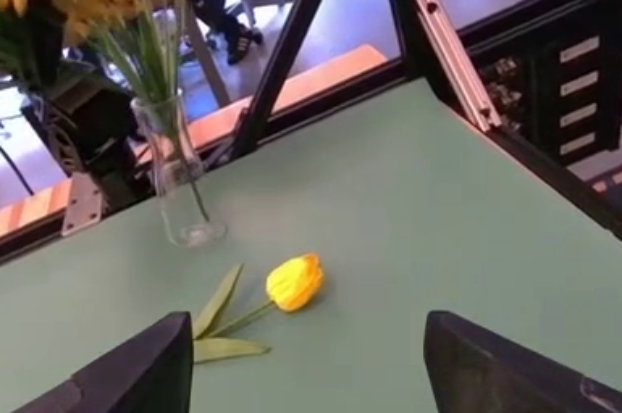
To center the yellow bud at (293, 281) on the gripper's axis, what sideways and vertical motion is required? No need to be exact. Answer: right: 1 cm and down: 10 cm
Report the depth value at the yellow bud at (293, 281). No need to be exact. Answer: 40 cm
